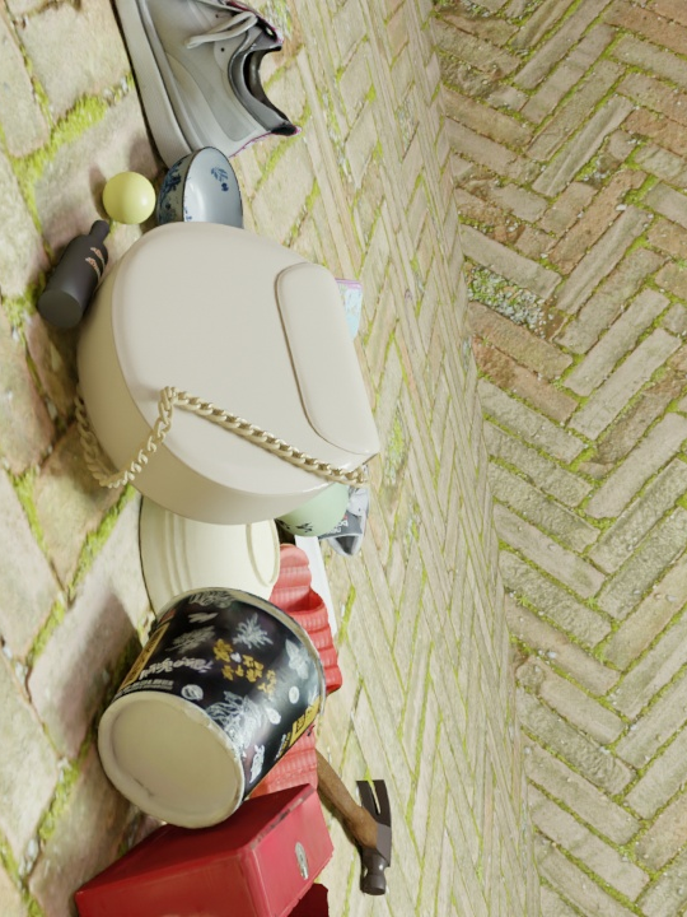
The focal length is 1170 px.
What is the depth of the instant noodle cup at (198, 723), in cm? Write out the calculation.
Edges: (284, 612), (122, 795)
Actual size parallel to the image plane ≈ 16.4 cm
Size in the image = √((284 - 122)² + (795 - 612)²) = 244 px
Distance = focal length · actual size / size in the image = 1170 · 16.4 / 244 = 78.6 cm
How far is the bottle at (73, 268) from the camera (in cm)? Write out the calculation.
Edges: (101, 219), (53, 328)
Actual size parallel to the image plane ≈ 8.3 cm
Size in the image = √((101 - 53)² + (328 - 219)²) = 119 px
Distance = focal length · actual size / size in the image = 1170 · 8.3 / 119 = 81.6 cm
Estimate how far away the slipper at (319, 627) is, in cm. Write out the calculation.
Edges: (305, 548), (281, 790)
Actual size parallel to the image plane ≈ 21.4 cm
Size in the image = √((305 - 281)² + (790 - 548)²) = 243 px
Distance = focal length · actual size / size in the image = 1170 · 21.4 / 243 = 103.0 cm
